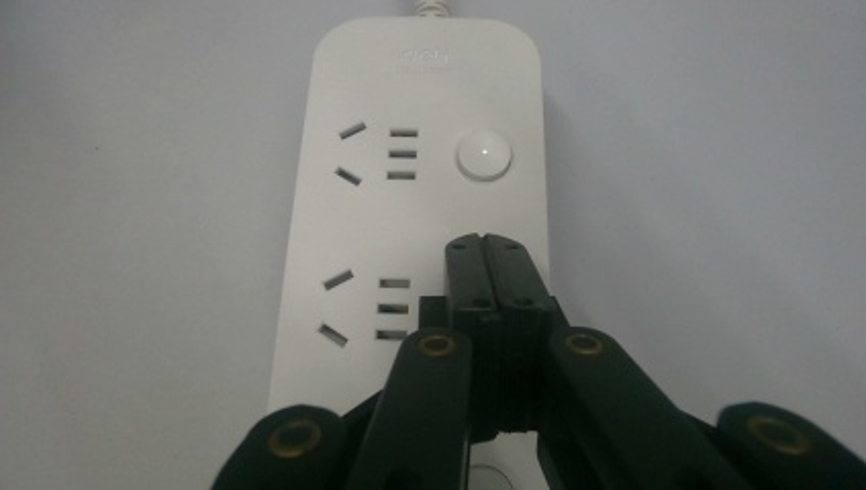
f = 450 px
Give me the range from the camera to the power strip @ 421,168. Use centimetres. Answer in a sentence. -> The power strip @ 421,168 has a depth from the camera of 12.1 centimetres.
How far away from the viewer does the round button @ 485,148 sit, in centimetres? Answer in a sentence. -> The round button @ 485,148 appears at a camera distance of 12.1 centimetres.
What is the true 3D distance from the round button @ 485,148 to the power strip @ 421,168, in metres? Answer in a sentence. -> The power strip @ 421,168 lies at a distance from the round button @ 485,148 of about 0.018 metres.
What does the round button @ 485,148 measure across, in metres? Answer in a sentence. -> The real-world width of the round button @ 485,148 is close to 0.014 metres.
